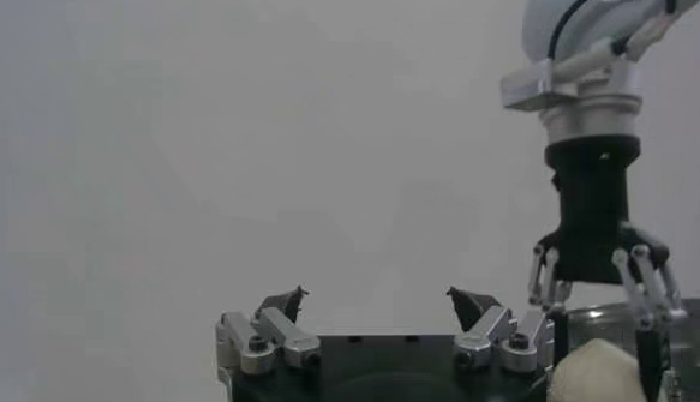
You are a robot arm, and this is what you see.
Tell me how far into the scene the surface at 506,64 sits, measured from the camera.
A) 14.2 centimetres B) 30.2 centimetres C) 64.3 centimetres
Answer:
C
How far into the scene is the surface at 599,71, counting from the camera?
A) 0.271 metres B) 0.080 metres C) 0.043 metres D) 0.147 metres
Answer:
A
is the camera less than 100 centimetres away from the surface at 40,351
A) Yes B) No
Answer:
A
